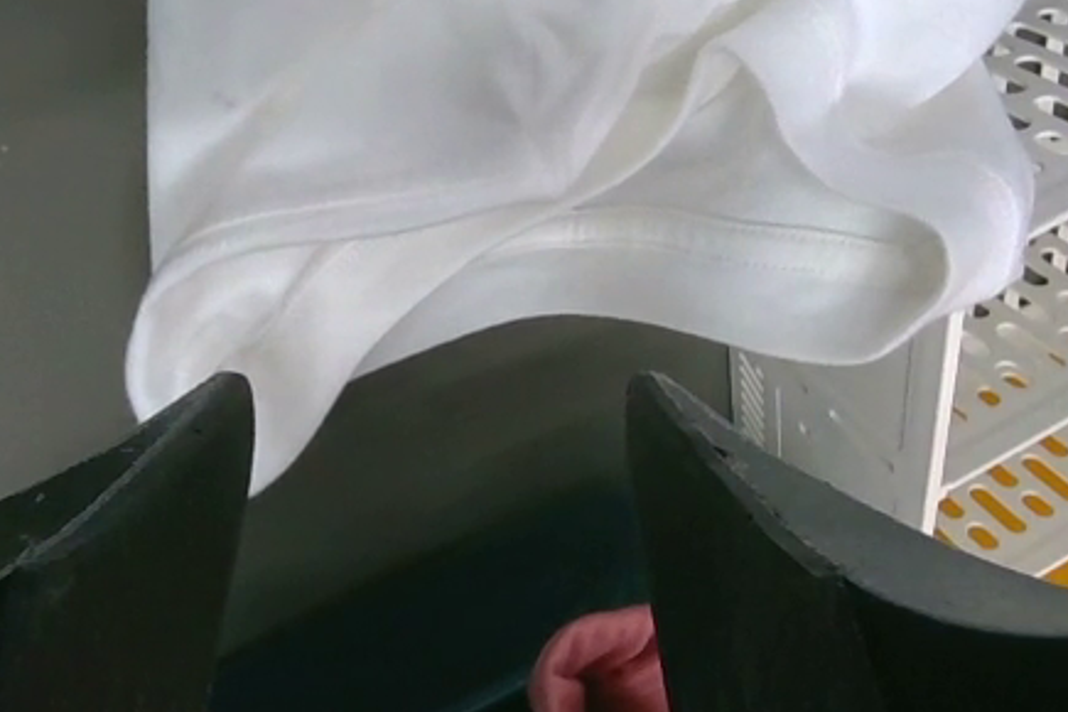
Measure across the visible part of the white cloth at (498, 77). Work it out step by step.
True size ≈ 17.1 cm
Edges: (150, 77), (985, 77)
Size in the image = 985 − 150 = 835 px
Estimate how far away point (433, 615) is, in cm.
31.1
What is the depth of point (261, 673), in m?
0.303
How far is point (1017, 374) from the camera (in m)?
0.280
